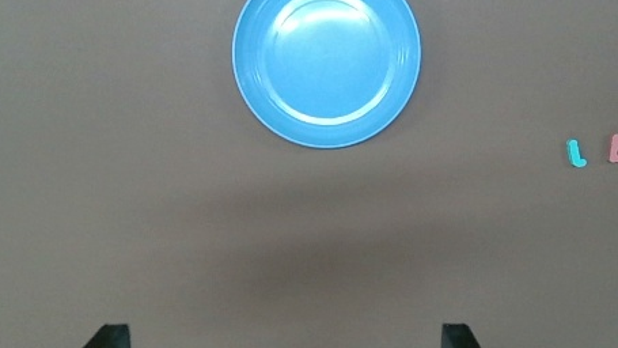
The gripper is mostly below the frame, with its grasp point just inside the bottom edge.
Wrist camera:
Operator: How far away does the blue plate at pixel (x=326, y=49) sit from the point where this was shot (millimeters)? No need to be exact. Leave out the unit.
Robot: 566
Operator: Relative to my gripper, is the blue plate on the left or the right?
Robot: right
